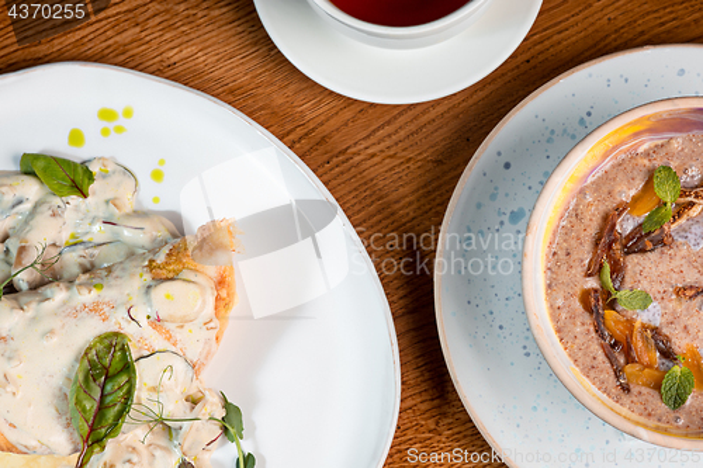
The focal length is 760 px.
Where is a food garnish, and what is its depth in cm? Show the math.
Pixel: (58, 174)
Edges: (21, 159), (89, 186)
Span in pixels = sqrt((89 - 21)^2 + (186 - 159)^2) = 73 px
Actual span ≈ 3.7 cm
Distance = focal length * actual span / span in pixels = 760 * 3.7 / 73 = 38.5 cm
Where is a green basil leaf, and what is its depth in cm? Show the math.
Pixel: (101, 392)
Edges: (85, 465), (114, 332)
Span in pixels = sqrt((114 - 85)^2 + (465 - 332)^2) = 136 px
Actual span ≈ 6.9 cm
Distance = focal length * actual span / span in pixels = 760 * 6.9 / 136 = 38.6 cm
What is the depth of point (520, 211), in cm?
39.1
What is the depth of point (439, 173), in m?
0.416
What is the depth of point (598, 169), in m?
0.357
